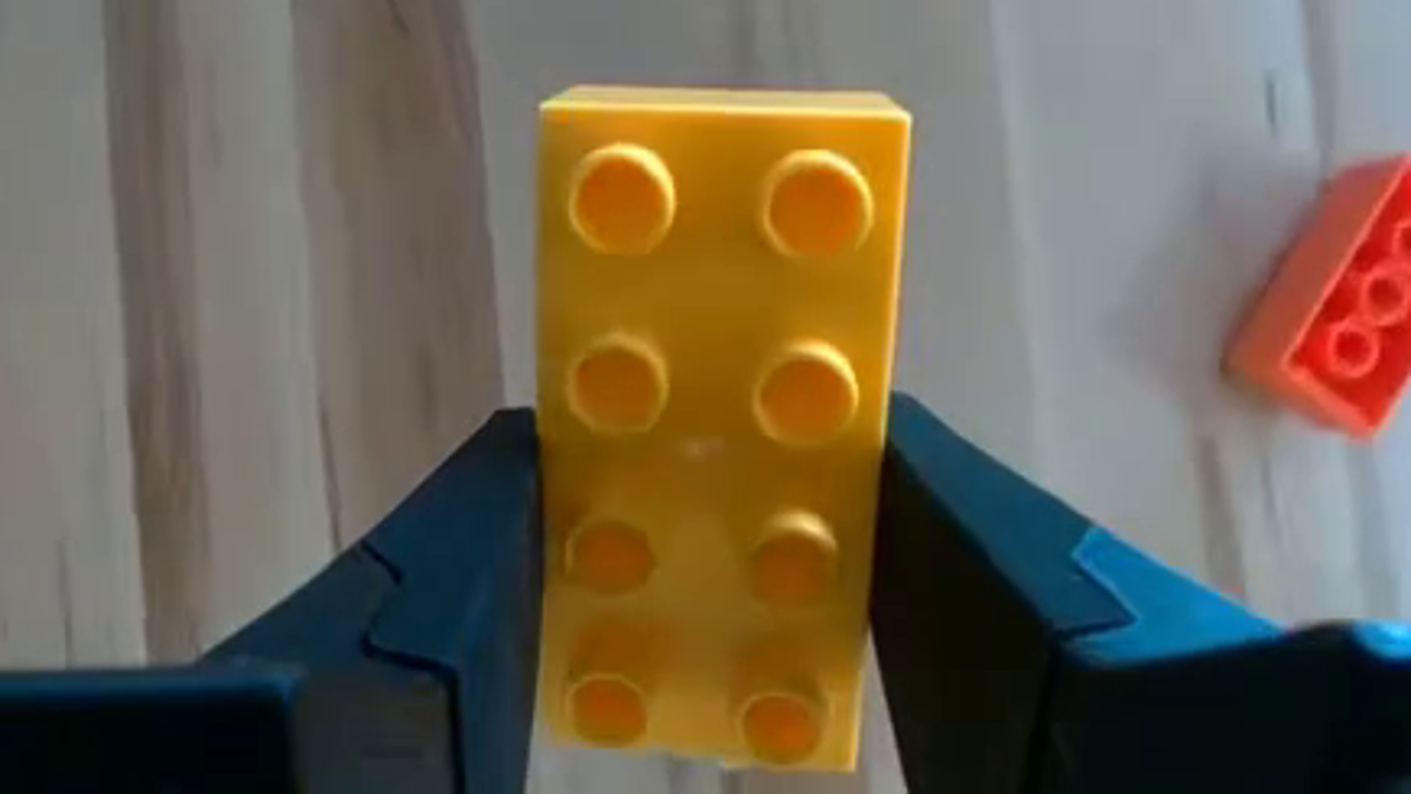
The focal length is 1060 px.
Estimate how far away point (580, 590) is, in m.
0.096
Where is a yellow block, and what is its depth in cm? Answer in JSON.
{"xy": [716, 190], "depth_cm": 8.7}
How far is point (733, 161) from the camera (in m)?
0.087
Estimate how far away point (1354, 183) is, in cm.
27.5
